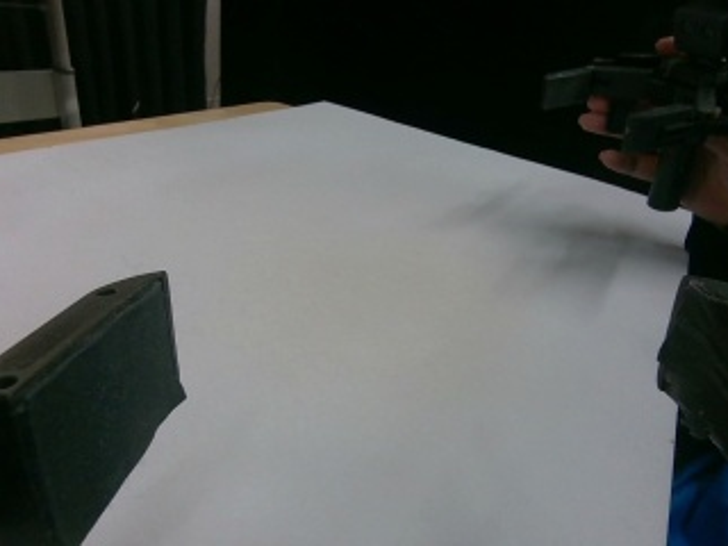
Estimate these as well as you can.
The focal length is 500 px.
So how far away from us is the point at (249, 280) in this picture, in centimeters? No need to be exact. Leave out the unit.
29

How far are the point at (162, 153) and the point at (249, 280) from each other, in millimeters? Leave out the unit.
227

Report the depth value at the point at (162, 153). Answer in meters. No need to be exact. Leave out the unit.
0.45

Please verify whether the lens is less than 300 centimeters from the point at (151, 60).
Yes

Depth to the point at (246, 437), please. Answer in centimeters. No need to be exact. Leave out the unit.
20

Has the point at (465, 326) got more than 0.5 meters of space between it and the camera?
No

